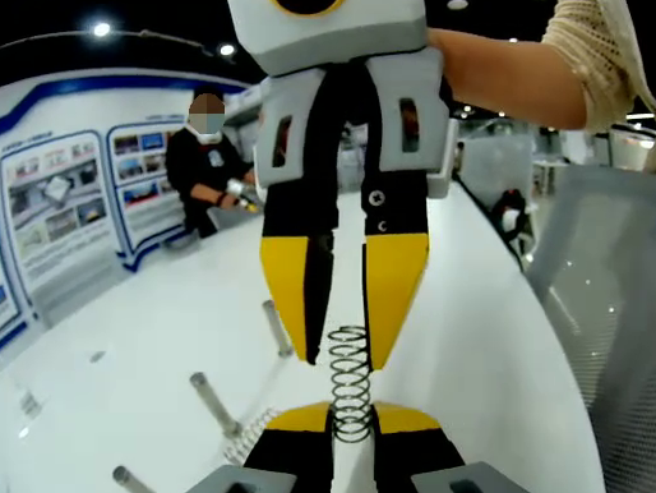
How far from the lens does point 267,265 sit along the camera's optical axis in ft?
0.32

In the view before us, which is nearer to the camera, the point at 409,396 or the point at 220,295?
the point at 409,396

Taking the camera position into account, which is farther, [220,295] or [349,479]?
[220,295]

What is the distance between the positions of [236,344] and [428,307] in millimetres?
220

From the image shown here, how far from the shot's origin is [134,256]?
1.86m

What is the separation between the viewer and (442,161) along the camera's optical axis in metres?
0.08

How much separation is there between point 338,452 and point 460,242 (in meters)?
0.42

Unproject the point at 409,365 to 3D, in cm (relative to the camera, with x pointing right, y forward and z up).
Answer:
(6.5, 19.7, -9.6)

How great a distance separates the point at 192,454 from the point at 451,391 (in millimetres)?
200

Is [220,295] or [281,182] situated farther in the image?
[220,295]

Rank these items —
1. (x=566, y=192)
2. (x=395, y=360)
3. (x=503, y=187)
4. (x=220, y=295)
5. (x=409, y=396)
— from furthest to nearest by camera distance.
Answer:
(x=503, y=187), (x=220, y=295), (x=566, y=192), (x=395, y=360), (x=409, y=396)

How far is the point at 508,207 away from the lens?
870 millimetres

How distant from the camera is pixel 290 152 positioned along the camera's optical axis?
103 millimetres

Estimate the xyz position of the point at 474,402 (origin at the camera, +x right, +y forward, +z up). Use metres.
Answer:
(0.099, 0.142, -0.104)

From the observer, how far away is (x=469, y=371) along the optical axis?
172mm

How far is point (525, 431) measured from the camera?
0.10 metres

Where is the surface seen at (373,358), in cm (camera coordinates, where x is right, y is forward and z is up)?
(1.5, 8.5, -3.7)

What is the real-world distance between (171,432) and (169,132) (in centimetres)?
281.8

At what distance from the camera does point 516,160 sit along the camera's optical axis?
35.65 inches

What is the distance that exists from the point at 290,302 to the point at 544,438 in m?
0.17

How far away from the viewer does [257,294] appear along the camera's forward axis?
1.356 feet

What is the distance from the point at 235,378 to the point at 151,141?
2639 mm

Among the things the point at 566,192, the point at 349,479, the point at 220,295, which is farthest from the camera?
the point at 220,295
